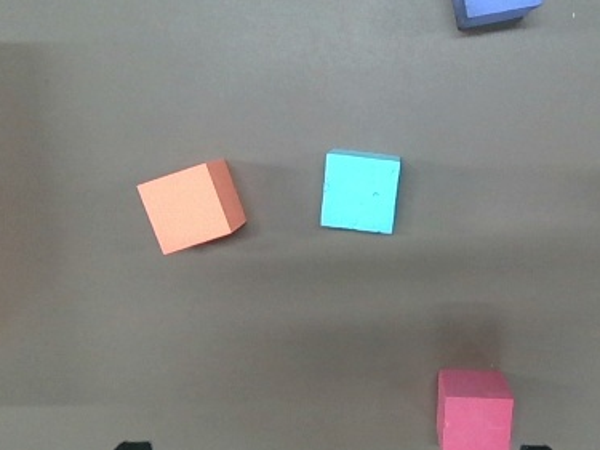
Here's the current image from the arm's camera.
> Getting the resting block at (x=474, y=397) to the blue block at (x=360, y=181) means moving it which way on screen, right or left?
left
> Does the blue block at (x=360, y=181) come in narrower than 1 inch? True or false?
false
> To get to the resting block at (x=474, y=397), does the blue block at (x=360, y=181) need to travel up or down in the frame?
down
